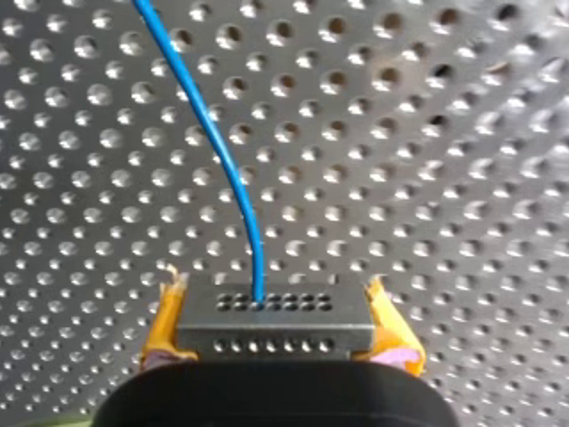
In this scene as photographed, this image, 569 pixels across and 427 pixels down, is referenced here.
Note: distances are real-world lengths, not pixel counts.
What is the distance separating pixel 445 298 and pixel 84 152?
18.7 centimetres

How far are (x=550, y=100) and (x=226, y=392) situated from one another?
0.184 meters

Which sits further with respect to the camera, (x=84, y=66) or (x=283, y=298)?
(x=84, y=66)

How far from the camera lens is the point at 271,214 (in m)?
0.251

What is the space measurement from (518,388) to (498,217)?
111 mm

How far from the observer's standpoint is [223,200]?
0.251 m

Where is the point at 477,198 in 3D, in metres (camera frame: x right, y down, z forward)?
(0.083, -0.006, 0.234)

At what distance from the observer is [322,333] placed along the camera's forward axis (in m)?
0.110

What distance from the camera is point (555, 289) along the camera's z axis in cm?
25.5

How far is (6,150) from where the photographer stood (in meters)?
0.250

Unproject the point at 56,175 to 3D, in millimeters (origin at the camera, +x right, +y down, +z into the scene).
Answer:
(-109, -18, 254)

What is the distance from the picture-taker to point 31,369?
0.334 meters

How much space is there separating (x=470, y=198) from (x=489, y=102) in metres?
0.043

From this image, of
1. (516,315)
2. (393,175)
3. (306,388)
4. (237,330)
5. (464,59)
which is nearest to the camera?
(306,388)

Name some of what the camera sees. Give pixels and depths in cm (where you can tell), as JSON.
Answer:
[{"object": "blue cable", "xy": [216, 141]}, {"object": "grey connector", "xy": [274, 308], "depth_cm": 11.9}, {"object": "perforated table", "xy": [464, 178], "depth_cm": 23.0}]

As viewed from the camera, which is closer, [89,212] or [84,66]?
[84,66]

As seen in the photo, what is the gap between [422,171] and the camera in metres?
0.232

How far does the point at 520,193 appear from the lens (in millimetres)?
231
